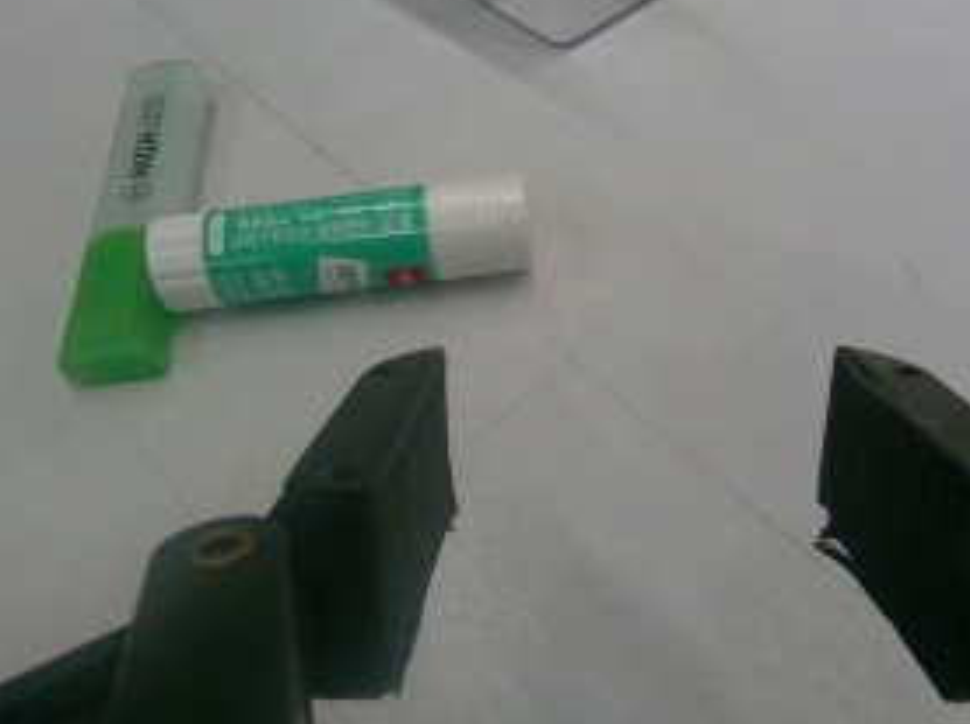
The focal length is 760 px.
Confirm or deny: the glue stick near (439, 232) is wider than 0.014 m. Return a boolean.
true
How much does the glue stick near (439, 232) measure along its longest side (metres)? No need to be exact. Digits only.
0.09
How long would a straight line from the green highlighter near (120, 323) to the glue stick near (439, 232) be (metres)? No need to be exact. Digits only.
0.08
